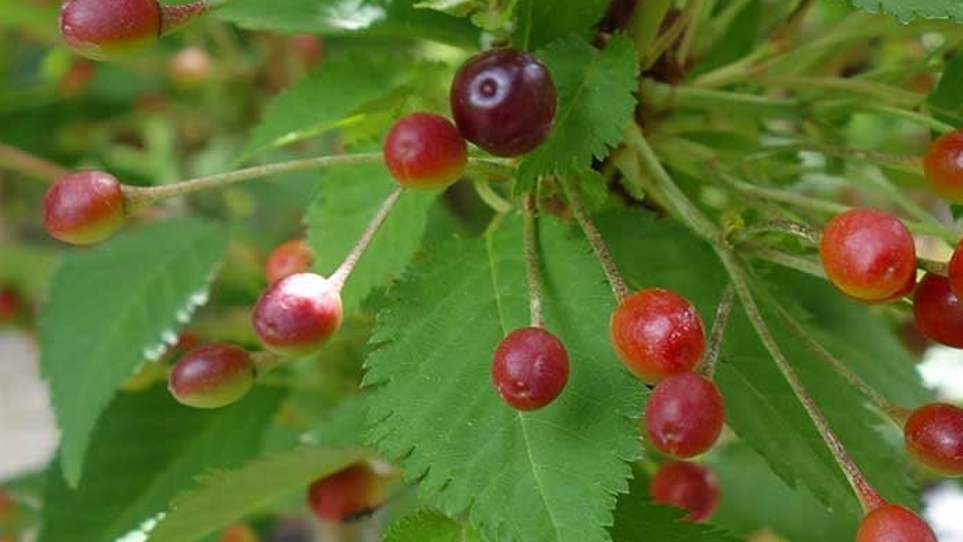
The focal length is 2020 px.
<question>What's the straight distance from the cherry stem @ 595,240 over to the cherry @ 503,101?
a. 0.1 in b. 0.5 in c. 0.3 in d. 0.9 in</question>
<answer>d. 0.9 in</answer>
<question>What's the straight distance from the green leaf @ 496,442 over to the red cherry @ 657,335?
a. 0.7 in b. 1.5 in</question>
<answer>a. 0.7 in</answer>
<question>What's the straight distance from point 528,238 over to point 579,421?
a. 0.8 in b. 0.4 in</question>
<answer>a. 0.8 in</answer>
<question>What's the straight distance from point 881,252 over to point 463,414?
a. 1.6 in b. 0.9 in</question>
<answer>a. 1.6 in</answer>
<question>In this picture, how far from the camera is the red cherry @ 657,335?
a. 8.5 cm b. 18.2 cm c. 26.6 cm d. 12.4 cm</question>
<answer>b. 18.2 cm</answer>
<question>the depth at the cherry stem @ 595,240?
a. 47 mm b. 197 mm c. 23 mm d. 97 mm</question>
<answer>b. 197 mm</answer>
